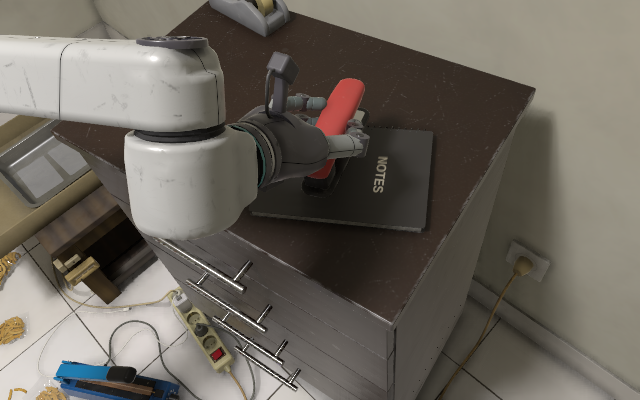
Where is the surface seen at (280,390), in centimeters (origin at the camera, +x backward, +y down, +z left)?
(-125.9, 47.5, 9.8)

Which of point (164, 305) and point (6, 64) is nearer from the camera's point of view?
point (6, 64)

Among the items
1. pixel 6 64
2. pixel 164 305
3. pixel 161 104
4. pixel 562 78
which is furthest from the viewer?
pixel 164 305

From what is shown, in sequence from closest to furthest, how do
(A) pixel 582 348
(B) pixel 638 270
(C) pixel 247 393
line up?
1. (B) pixel 638 270
2. (A) pixel 582 348
3. (C) pixel 247 393

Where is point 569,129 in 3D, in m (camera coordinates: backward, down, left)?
(-0.772, -0.108, -0.381)

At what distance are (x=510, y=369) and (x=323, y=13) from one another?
93.5 centimetres

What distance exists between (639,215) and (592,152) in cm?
12.6

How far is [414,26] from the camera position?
2.839 ft

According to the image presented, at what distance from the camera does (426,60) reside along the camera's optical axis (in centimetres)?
74.8

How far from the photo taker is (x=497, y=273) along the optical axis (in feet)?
3.91

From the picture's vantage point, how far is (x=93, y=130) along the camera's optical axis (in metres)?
0.74

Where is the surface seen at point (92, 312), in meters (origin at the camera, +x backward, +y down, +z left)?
(-1.441, 0.321, 0.649)

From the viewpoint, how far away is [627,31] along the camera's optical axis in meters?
0.61

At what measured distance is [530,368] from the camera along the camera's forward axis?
4.016ft

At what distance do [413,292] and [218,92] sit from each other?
313 millimetres

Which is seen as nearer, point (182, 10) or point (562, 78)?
point (562, 78)

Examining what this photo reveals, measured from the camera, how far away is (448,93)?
2.307ft

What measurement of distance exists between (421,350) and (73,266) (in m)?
0.89

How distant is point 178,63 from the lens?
0.31 meters

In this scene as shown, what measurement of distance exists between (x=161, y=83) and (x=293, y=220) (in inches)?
12.45

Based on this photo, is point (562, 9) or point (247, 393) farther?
point (247, 393)

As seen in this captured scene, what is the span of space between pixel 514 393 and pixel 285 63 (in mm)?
1078

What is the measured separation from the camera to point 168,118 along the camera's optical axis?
0.32 meters
